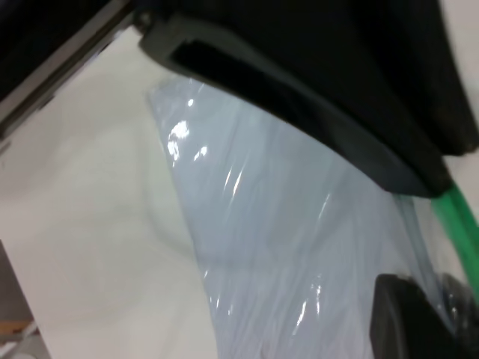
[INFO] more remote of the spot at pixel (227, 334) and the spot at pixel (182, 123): The spot at pixel (182, 123).
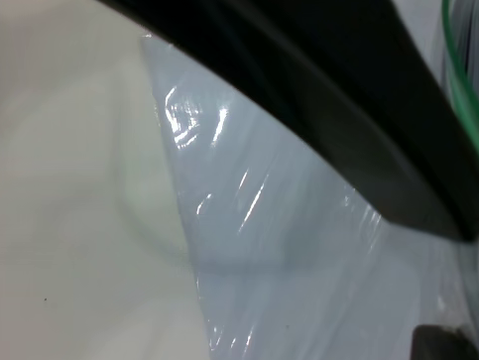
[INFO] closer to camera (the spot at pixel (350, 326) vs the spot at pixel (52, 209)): The spot at pixel (350, 326).
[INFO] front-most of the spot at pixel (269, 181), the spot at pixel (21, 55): The spot at pixel (269, 181).
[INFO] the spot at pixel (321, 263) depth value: 12 in.
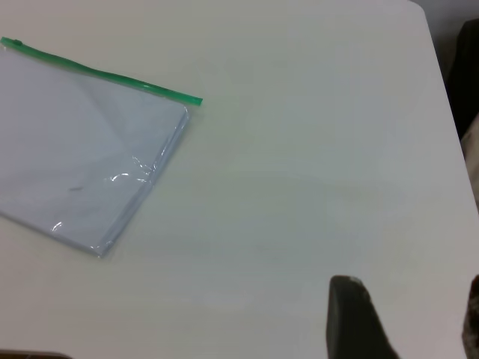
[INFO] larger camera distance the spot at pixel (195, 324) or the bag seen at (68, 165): The bag seen at (68, 165).
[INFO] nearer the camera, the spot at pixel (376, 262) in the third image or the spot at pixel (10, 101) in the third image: The spot at pixel (376, 262) in the third image.
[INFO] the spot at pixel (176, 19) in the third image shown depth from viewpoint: 27 in.
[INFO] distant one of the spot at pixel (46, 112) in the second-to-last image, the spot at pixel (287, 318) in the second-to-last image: The spot at pixel (46, 112) in the second-to-last image.
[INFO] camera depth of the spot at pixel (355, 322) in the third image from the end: 11 in.
